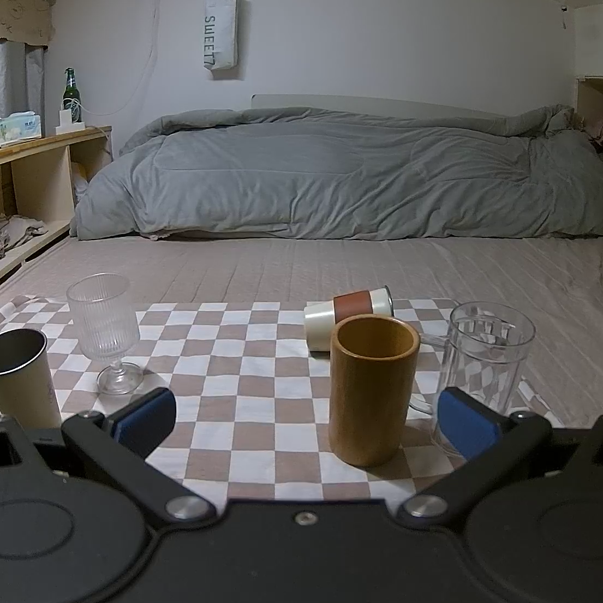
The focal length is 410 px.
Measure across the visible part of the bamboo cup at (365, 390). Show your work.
Actual span ≈ 6.4 cm
Edge pixels: (331, 387), (410, 395)
Span in the image = √((410 - 331)² + (395 - 387)²) = 79 px
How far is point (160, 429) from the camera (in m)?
0.116
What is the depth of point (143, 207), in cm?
107.6
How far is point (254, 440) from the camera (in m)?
0.364
